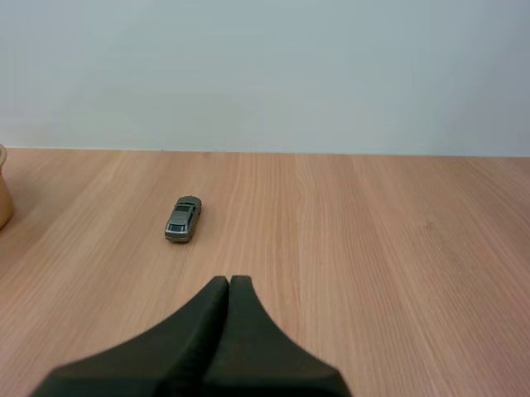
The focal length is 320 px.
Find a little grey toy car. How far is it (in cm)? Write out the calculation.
Position in the image: (180, 225)
Endpoints: (171, 214), (195, 224)
Size in pixels = sqrt((195 - 171)^2 + (224 - 214)^2) = 26 px
Actual size ≈ 2.6 cm
Depth = focal length * actual size / size in pixels = 320 * 2.6 / 26 = 32.0 cm
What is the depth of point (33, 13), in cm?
38.4
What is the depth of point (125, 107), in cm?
45.3
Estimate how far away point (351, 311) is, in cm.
25.6
